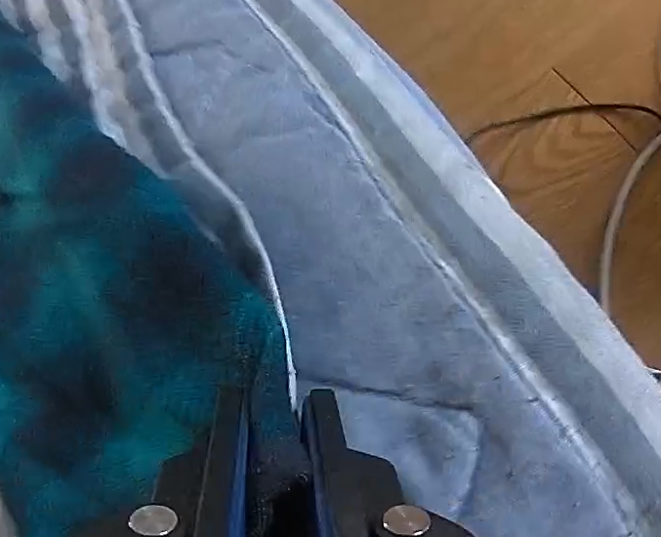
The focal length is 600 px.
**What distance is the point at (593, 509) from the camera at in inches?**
4.6 inches

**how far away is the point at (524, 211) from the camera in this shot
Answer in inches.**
19.1 inches

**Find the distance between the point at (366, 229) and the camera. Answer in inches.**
6.3 inches

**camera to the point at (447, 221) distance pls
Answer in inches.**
6.1 inches

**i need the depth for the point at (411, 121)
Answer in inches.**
6.8 inches

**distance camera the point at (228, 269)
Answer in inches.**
6.1 inches

